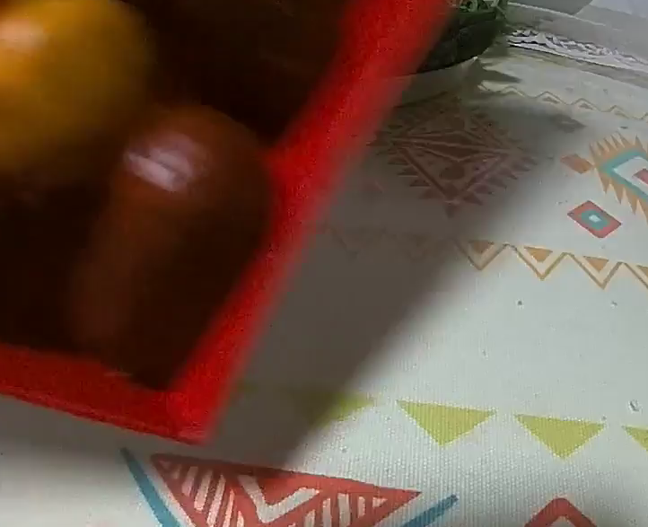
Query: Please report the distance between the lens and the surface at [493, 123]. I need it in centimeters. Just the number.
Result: 25.7
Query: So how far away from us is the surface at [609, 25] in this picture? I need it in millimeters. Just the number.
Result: 318
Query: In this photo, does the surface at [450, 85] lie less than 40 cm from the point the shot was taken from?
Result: Yes
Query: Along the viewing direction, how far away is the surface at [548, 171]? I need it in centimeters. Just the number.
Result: 22.2
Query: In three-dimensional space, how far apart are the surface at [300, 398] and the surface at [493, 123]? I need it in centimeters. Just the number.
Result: 18.1
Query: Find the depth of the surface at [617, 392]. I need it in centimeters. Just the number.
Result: 13.4
